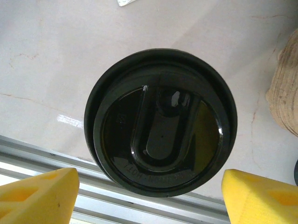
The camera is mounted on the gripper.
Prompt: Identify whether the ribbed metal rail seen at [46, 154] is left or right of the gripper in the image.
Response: left

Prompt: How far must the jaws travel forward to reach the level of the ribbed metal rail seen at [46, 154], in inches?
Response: about 4 in

